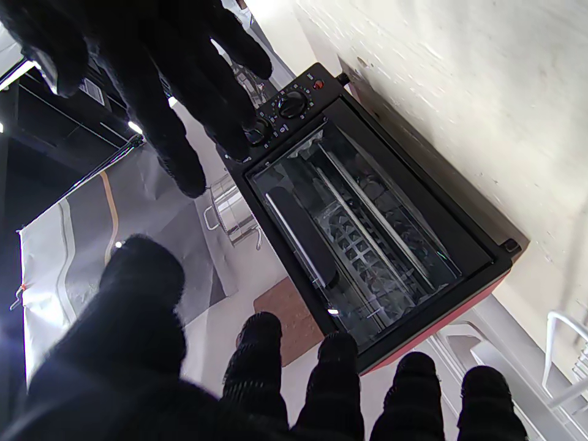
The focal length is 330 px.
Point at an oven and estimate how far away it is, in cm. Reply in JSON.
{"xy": [391, 259], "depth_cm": 31.3}
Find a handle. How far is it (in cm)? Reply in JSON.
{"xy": [293, 216], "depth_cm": 34.8}
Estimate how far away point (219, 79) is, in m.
0.200
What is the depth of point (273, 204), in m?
0.356
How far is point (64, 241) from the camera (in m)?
1.061
